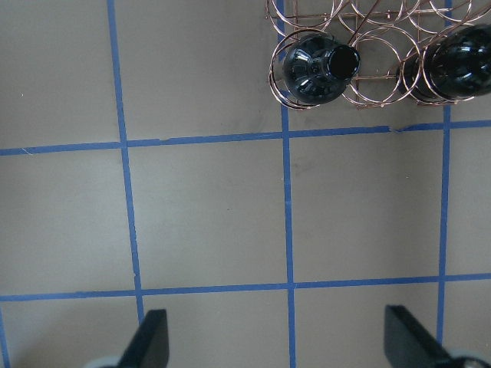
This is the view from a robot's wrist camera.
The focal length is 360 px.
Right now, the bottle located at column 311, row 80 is 10 in from the gripper tips.
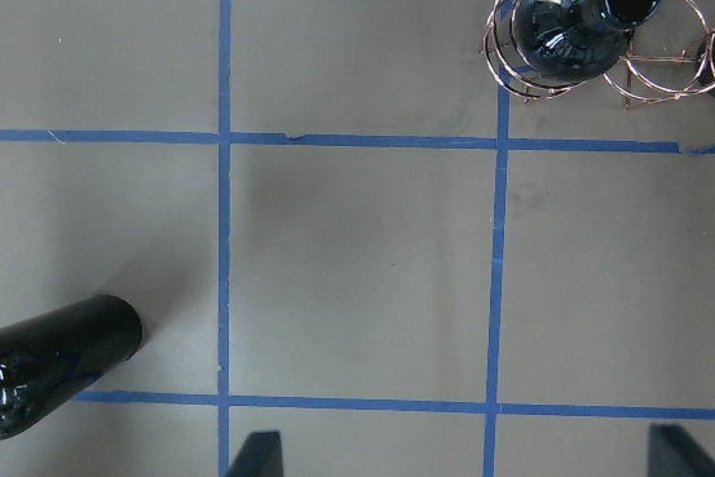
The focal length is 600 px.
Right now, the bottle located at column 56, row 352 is 15 in from the gripper tips.
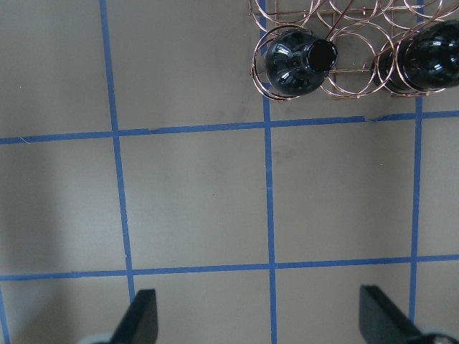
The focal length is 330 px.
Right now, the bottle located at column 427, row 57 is 13 in from the gripper tips.
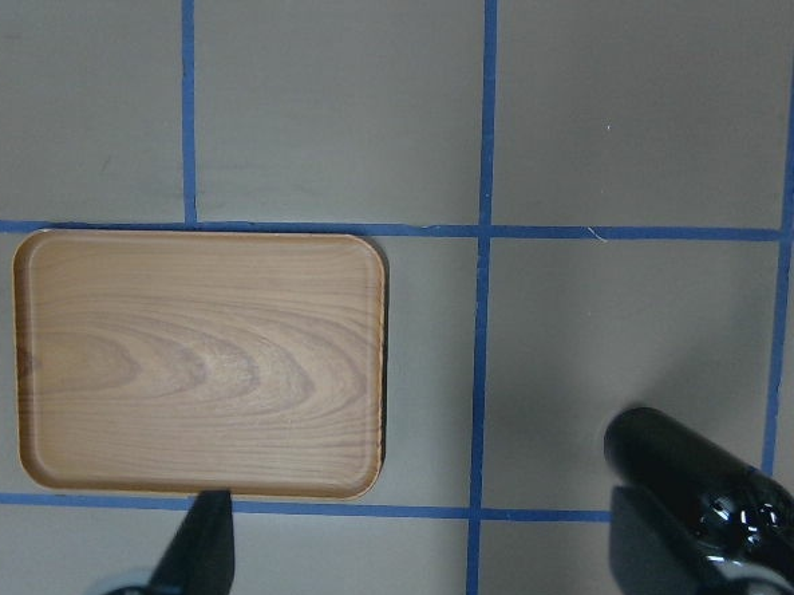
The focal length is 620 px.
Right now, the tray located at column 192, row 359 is 16 in from the gripper tips.
